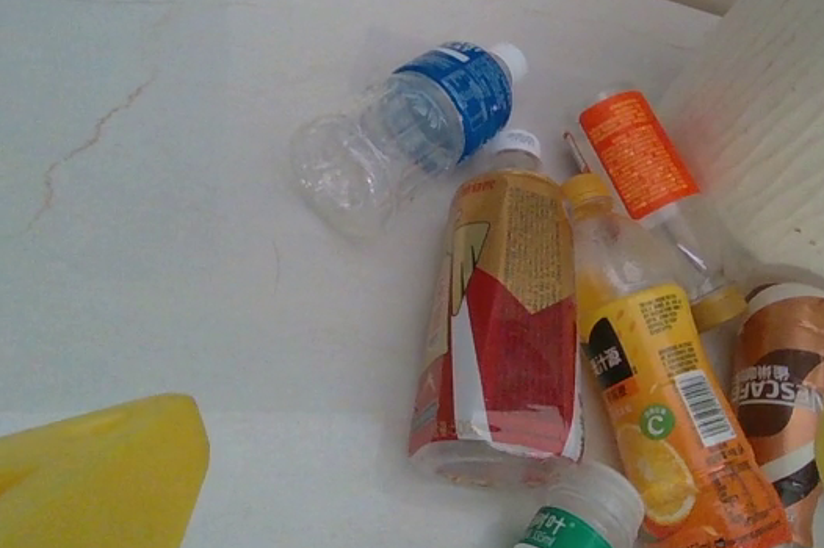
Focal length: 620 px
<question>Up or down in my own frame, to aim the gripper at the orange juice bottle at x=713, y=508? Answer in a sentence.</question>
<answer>To aim directly at the orange juice bottle at x=713, y=508, the end effector must shift, in its own frame, down.</answer>
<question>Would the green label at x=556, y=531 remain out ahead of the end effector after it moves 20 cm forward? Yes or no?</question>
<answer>no</answer>
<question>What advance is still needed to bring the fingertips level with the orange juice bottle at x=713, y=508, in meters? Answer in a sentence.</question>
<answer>The fingertips would come level with the orange juice bottle at x=713, y=508 after a forward move of 0.109 m.</answer>
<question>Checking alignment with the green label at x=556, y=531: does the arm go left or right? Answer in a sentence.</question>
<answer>In this image, the green label at x=556, y=531 sits on the gripper's right.</answer>
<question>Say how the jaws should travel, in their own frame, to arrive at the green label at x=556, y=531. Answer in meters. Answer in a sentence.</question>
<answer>The TCP reaches the green label at x=556, y=531 after a tool-frame translation of 0.020 m to the right, 0.158 m down and 0.095 m forward.</answer>
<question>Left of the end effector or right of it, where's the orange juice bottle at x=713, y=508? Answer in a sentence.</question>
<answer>To bring the tool in line with the orange juice bottle at x=713, y=508, nudge it right.</answer>
